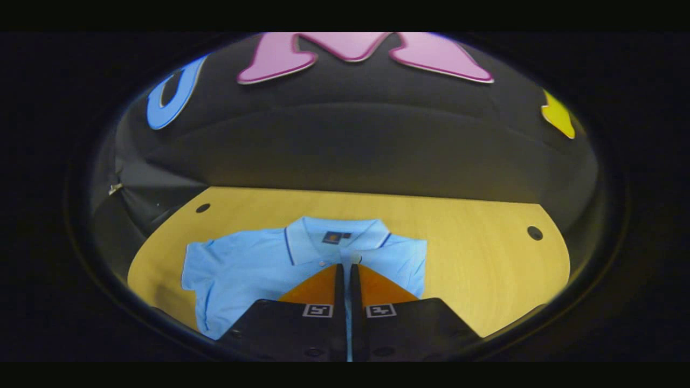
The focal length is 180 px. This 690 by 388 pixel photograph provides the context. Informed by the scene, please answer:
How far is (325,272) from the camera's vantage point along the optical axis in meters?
0.13

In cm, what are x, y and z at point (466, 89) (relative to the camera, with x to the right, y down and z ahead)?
(18.3, -18.8, 16.1)

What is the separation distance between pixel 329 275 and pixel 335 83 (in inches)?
10.93

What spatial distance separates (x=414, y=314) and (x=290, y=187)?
0.41 metres

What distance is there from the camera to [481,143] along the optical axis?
0.737 feet

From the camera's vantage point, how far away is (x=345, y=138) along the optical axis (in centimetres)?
28.3

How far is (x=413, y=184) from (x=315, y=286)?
12.05 inches

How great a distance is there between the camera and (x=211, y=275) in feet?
0.63

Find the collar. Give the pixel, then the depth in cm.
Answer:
(335, 234), 28.1 cm

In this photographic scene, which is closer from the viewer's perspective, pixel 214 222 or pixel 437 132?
pixel 437 132

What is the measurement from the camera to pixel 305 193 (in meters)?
0.41

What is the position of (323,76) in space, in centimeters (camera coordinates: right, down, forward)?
(-3.4, -21.0, 19.6)

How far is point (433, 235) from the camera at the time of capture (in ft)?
0.88

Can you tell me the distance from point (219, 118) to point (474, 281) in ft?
1.95

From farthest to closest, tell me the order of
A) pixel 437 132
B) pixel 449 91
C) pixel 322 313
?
pixel 437 132 > pixel 449 91 > pixel 322 313

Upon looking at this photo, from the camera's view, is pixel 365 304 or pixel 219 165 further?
pixel 219 165

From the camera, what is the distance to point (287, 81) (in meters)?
0.21

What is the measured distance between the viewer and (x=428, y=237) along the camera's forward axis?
0.27m
